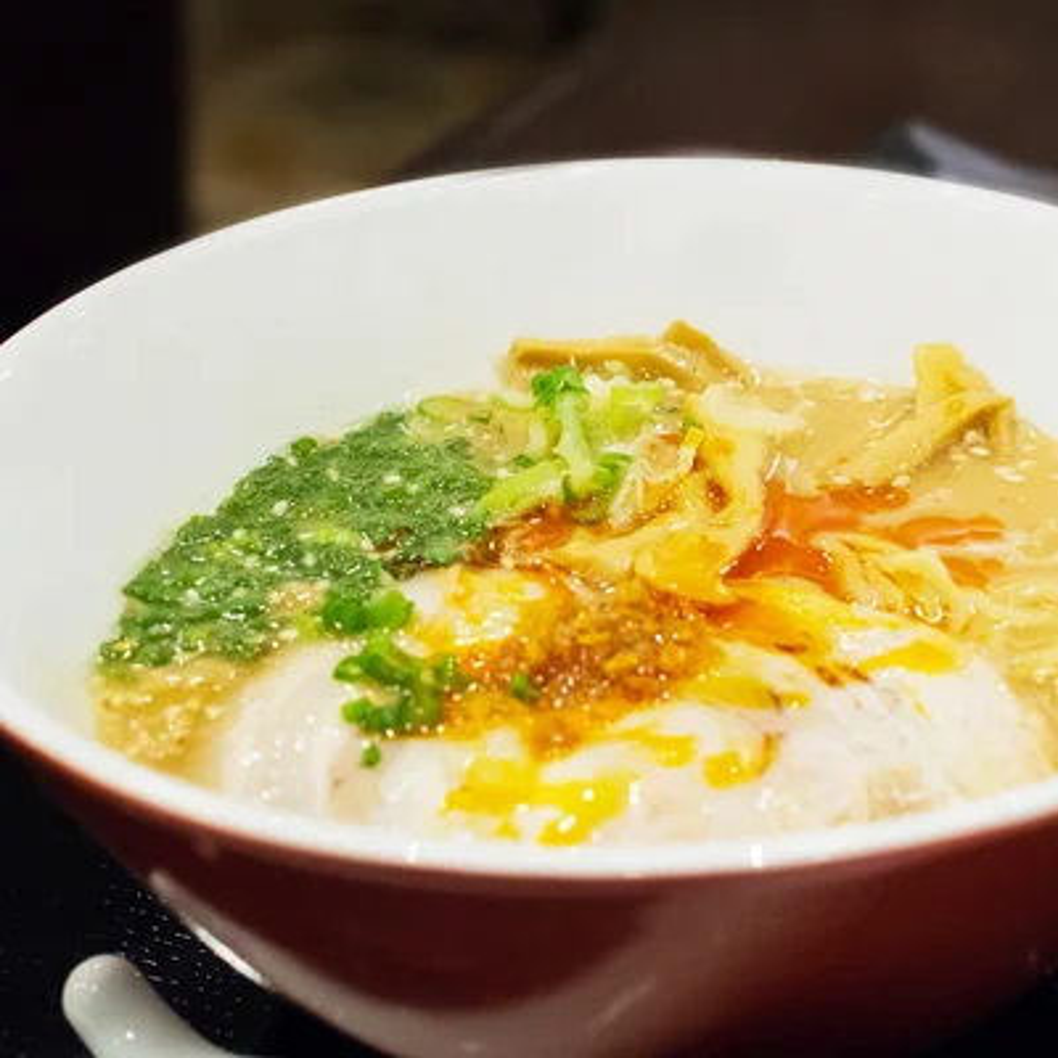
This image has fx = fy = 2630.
distance camera the red sauce drizzle
Use cm. 40.9 cm.
